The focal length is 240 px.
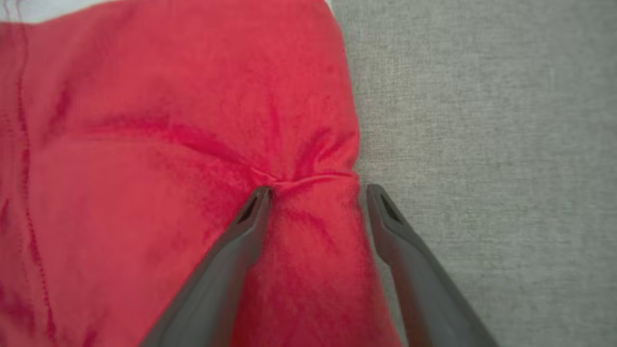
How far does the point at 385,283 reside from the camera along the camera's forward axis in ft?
0.330

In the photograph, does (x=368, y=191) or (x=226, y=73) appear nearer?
(x=368, y=191)

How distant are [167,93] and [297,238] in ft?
0.323

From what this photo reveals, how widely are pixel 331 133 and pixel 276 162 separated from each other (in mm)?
29

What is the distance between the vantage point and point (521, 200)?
9.7 centimetres

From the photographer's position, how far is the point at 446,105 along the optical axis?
0.109 metres

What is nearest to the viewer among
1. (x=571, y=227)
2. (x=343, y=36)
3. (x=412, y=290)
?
(x=412, y=290)

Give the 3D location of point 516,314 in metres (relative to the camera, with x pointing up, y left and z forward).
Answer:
(-0.057, -0.085, 0.092)

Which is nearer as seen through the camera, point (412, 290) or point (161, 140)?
point (412, 290)

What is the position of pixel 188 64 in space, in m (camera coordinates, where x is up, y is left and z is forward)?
(0.057, 0.062, 0.123)

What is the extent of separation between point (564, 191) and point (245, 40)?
161 millimetres

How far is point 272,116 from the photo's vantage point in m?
0.117

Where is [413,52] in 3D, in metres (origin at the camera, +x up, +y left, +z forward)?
(0.059, -0.052, 0.116)

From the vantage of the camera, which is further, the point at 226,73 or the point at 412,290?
the point at 226,73

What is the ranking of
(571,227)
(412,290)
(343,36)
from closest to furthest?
(412,290) → (571,227) → (343,36)

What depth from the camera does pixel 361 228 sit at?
105mm

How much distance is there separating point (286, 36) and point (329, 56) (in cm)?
2.4

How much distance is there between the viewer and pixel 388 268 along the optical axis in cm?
10.2

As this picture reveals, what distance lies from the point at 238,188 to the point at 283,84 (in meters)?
0.056

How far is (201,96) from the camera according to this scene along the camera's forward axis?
123mm

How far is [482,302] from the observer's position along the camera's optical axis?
94 mm

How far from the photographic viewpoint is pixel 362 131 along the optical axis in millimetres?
113
